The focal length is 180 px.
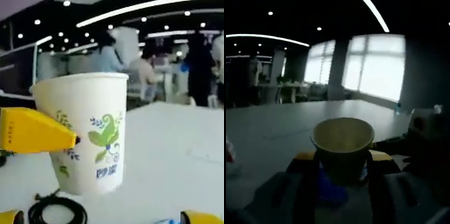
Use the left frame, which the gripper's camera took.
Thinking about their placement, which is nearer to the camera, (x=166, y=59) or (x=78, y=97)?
(x=78, y=97)

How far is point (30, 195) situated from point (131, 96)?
280.2 centimetres

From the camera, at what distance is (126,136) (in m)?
0.660

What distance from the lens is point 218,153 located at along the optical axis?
47.2 cm

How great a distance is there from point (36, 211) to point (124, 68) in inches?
113.59

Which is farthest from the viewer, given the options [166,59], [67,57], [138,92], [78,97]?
[67,57]

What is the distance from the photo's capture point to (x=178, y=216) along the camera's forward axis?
271 mm

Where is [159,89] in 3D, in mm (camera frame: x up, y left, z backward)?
(447, -905, -3471)

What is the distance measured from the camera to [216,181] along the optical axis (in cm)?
35.1

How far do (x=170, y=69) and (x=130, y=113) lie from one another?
3028mm

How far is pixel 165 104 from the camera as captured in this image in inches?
45.18

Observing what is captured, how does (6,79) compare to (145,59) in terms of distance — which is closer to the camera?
(6,79)

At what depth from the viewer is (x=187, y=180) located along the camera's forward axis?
14.66 inches

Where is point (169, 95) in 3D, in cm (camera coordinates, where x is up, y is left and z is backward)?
(36.5, -121.1, -376.3)

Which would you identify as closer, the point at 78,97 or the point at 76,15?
the point at 78,97

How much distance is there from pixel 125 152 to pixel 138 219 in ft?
0.876

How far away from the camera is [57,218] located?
0.929 feet

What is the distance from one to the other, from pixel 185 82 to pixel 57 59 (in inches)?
149.79

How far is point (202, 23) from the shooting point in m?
4.675

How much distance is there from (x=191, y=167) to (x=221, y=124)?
1.392ft

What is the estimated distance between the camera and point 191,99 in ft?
7.731

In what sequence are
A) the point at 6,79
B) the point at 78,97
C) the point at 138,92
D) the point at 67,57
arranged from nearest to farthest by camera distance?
the point at 78,97
the point at 6,79
the point at 138,92
the point at 67,57

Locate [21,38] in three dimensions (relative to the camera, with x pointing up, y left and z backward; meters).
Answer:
(2.222, 2.589, -4.653)
